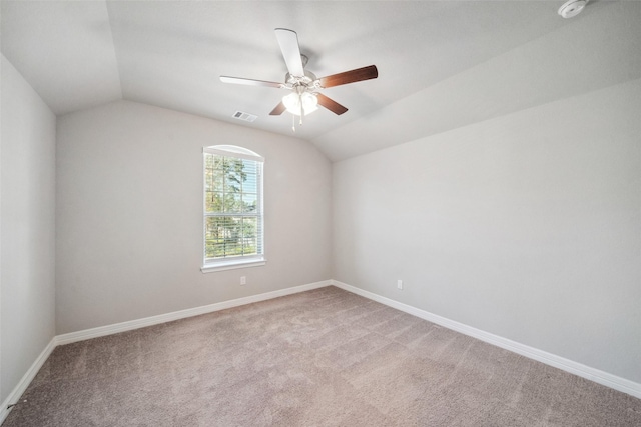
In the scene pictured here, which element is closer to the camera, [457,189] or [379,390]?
[379,390]

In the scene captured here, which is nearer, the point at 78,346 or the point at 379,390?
the point at 379,390

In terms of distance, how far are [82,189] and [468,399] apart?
166 inches

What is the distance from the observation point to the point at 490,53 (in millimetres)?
2049

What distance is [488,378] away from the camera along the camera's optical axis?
212 centimetres

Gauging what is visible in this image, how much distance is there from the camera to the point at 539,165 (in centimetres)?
241

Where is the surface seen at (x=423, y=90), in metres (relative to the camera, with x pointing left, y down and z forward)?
(-1.10, -1.32, 2.66)

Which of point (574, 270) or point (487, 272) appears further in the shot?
point (487, 272)

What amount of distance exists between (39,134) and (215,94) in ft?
5.29

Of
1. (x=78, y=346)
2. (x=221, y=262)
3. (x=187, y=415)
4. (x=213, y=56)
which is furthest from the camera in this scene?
(x=221, y=262)

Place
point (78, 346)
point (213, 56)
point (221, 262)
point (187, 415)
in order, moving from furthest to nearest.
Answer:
point (221, 262), point (78, 346), point (213, 56), point (187, 415)

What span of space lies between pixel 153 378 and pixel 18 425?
0.74m

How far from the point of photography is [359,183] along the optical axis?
4.32 metres

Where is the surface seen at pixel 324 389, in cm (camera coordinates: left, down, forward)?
(-3, 142, 199)

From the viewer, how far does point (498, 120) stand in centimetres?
266

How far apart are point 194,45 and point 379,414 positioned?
3115mm

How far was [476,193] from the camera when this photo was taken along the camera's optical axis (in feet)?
9.39

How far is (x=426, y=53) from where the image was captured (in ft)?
6.79

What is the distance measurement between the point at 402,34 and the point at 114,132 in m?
3.24

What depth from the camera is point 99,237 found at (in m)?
2.83

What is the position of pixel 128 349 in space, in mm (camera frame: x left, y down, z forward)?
(1972, 1401, 2547)

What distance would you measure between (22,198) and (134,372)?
171 centimetres

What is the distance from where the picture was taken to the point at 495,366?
2.28m
